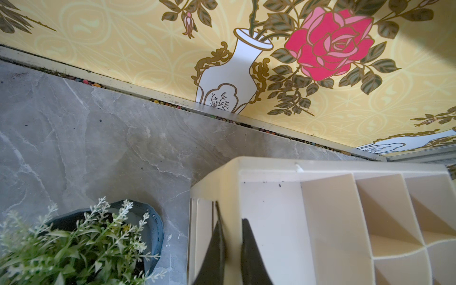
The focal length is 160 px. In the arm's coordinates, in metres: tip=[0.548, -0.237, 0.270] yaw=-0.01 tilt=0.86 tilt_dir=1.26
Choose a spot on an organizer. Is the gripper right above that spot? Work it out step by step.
Organizer: at (361, 221)
Spot straight below the gripper: (188, 207)
Gap right in the image ≈ 0.114 m
Gap up in the image ≈ -0.001 m
Image right, in the arm's axes = (cos(yaw), sin(yaw)) = (cos(-0.01), sin(-0.01)) = (1.000, -0.010)
Image up, in the arm's axes = (-sin(yaw), cos(yaw)) = (0.010, 1.000)
Move = gap right × image right + gap up × image up = 0.114 × (1.000, -0.010) + (-0.001) × (0.010, 1.000) = (0.114, -0.002) m
Goal = tip + move = (0.548, -0.237) + (0.114, -0.002) = (0.662, -0.239) m
Length of the move = √(0.114² + (-0.002)²) = 0.114 m
Lined up (within 0.02 m)? 0.114 ≥ 0.02, so no
